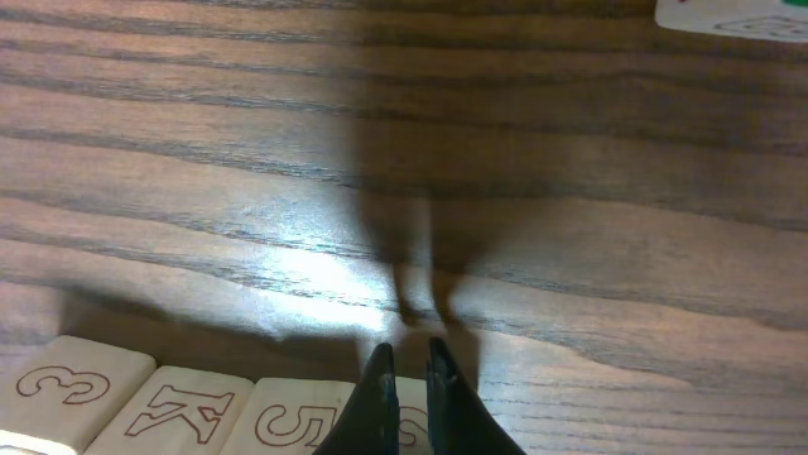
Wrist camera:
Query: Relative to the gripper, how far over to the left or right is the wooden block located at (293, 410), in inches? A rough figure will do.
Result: left: 1 inch
